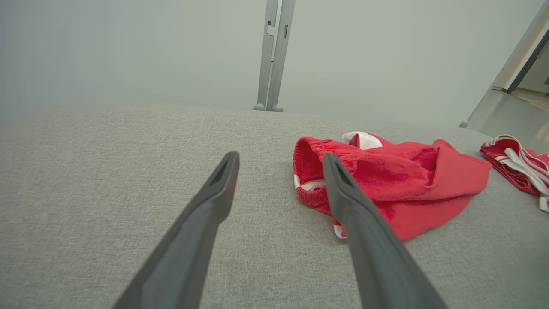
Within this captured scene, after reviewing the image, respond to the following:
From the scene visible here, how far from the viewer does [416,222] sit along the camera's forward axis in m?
0.205

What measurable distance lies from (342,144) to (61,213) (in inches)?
11.40

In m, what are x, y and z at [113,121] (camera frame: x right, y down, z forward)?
(-0.254, -0.041, 0.321)

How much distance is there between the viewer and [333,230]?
8.39 inches

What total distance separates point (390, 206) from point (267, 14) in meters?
0.606

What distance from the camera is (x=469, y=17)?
0.680m

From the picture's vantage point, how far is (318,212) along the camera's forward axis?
227 millimetres

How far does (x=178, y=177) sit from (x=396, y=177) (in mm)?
237

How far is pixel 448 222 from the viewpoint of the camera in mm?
244

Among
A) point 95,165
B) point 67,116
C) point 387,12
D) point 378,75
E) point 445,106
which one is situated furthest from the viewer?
point 445,106

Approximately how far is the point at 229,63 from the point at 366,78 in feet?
1.609

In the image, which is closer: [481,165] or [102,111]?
[481,165]

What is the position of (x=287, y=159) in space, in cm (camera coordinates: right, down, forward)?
(1.8, 1.6, 29.5)

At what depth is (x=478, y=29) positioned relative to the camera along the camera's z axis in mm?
711

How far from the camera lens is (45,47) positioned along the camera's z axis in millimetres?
537

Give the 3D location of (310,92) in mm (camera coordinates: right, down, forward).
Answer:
(130, -198, 759)

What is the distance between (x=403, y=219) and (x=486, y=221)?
0.155 meters

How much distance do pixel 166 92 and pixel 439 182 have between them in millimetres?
730

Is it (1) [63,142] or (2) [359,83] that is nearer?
(1) [63,142]

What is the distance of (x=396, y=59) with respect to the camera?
73.3 cm

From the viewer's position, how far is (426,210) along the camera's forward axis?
21.4 centimetres

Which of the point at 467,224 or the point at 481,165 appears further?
the point at 481,165

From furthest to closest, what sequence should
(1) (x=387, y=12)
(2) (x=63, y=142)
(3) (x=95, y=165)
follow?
(1) (x=387, y=12) > (2) (x=63, y=142) > (3) (x=95, y=165)
